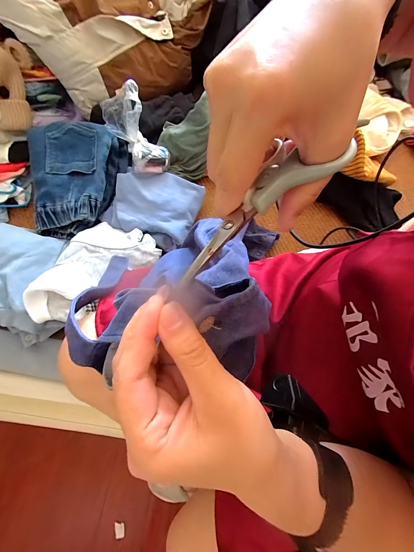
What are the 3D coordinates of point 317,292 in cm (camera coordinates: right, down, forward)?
(14.5, 2.2, 32.4)

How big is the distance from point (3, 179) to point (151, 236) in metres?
0.329

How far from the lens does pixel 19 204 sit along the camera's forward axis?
1.678 feet

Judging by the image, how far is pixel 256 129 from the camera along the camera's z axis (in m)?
0.105

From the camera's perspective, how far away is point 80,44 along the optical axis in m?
0.449

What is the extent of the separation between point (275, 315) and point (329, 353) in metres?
0.084

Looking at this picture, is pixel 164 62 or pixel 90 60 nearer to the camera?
pixel 90 60

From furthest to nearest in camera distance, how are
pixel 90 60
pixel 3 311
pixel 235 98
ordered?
pixel 90 60 → pixel 3 311 → pixel 235 98

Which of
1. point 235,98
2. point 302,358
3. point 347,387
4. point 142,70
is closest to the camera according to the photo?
point 235,98

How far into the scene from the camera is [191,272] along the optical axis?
129mm

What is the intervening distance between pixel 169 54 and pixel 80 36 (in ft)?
0.549

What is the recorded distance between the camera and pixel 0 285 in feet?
1.338

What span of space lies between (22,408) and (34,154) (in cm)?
53.4

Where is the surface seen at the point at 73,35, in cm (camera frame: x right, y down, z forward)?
(-23.9, -42.9, 44.1)

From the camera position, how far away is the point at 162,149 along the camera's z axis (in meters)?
0.483

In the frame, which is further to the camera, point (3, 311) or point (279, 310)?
point (3, 311)

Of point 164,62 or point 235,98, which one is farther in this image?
point 164,62

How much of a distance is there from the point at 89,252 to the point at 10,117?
1.059ft

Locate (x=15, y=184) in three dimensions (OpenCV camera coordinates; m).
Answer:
(-0.393, -0.187, 0.507)

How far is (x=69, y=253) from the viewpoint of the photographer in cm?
41.9

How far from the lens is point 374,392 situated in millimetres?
235

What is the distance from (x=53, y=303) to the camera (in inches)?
15.48

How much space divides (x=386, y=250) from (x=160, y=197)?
38.2 centimetres
